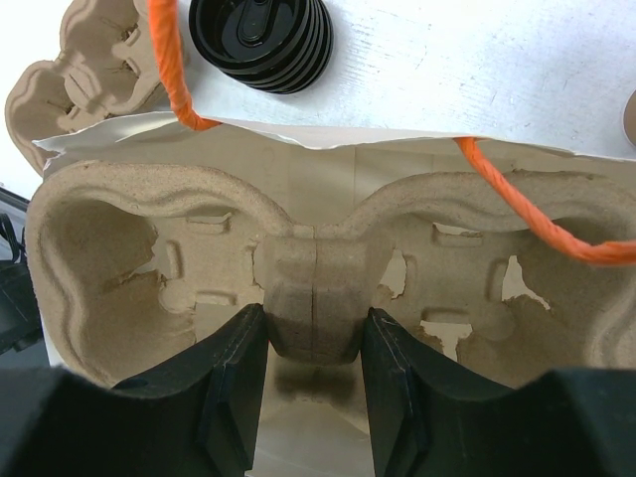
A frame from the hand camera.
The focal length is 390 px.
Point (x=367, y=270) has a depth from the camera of 4.9 inches.
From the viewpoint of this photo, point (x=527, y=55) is 12.2 inches away.
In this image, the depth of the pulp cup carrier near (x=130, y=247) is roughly 6.5 inches.
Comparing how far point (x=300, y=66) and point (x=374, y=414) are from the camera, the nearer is point (x=374, y=414).
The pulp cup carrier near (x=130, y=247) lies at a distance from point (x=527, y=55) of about 12.7 inches.
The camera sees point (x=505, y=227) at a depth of 4.4 inches.
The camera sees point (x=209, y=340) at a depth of 3.7 inches.
